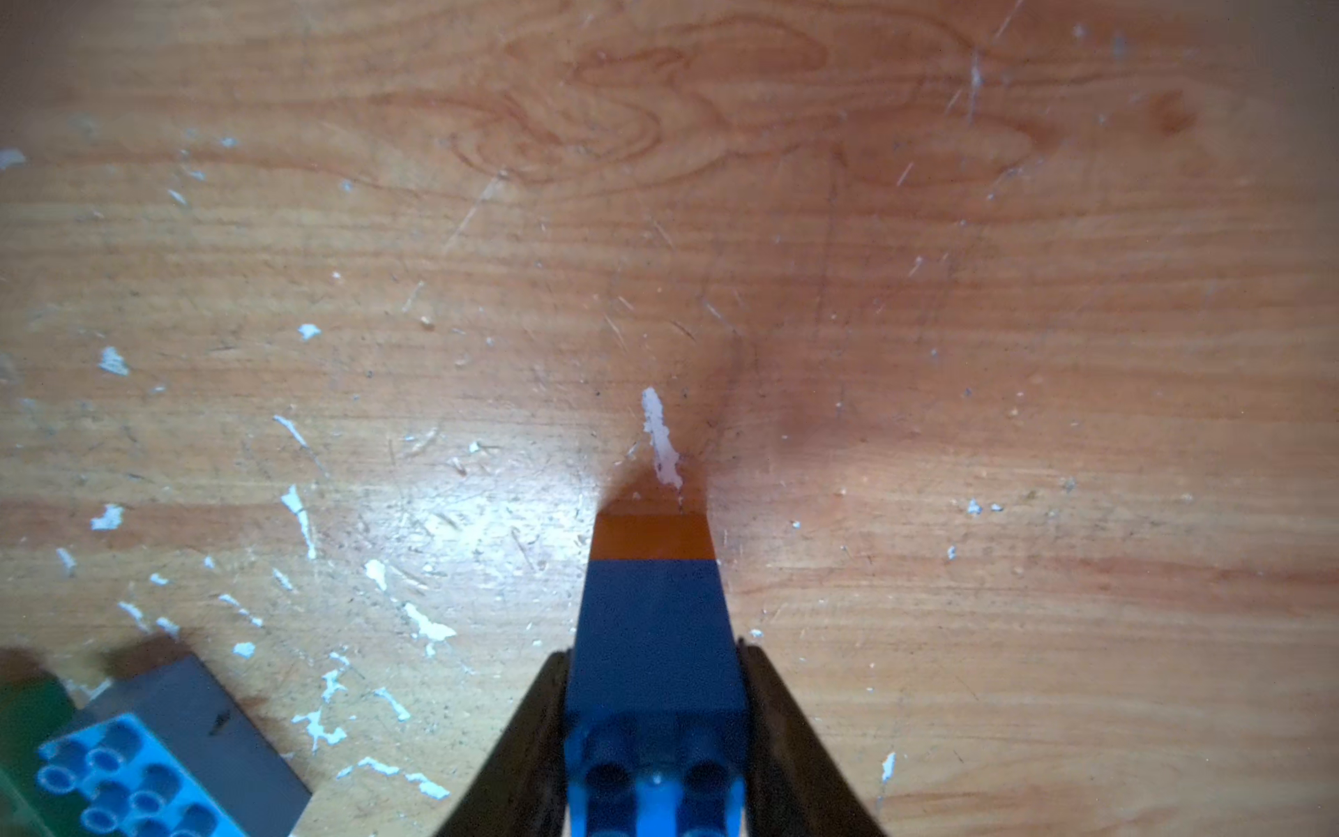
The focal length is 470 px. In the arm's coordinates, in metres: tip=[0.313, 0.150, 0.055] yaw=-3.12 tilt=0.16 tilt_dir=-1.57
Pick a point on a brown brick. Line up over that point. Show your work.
Brown brick: at (650, 536)
Where the gripper would land: (658, 675)
Offset right in the image ≈ -0.002 m
Offset up in the image ≈ 0.010 m
Image right, in the arm's axes = (cos(yaw), sin(yaw)) = (cos(-3.12), sin(-3.12)) = (-1.000, -0.022)
Image up, in the arm's axes = (-sin(yaw), cos(yaw)) = (0.022, -1.000)
Move = offset right * image right + offset up * image up = -0.002 * (-1.000, -0.022) + 0.010 * (0.022, -1.000) = (0.002, -0.010) m
New position = tip + move = (0.313, 0.150) + (0.002, -0.010) = (0.315, 0.140) m
Length of the move = sqrt(0.002^2 + (-0.010)^2) = 0.010 m
Lined up already (within 0.02 m)? 0.010 < 0.02, so yes
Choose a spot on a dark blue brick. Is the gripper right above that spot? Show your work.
Dark blue brick: at (653, 623)
Where the gripper would land: (658, 675)
Offset right in the image ≈ -0.001 m
Offset up in the image ≈ 0.009 m
Image right, in the arm's axes = (cos(yaw), sin(yaw)) = (cos(-3.12), sin(-3.12)) = (-1.000, -0.022)
Image up, in the arm's axes = (-sin(yaw), cos(yaw)) = (0.022, -1.000)
Move = offset right * image right + offset up * image up = -0.001 * (-1.000, -0.022) + 0.009 * (0.022, -1.000) = (0.001, -0.009) m
New position = tip + move = (0.313, 0.150) + (0.001, -0.009) = (0.314, 0.141) m
Length of the move = sqrt(0.001^2 + (-0.009)^2) = 0.009 m
Lined up (within 0.02 m)? 0.009 < 0.02, so yes
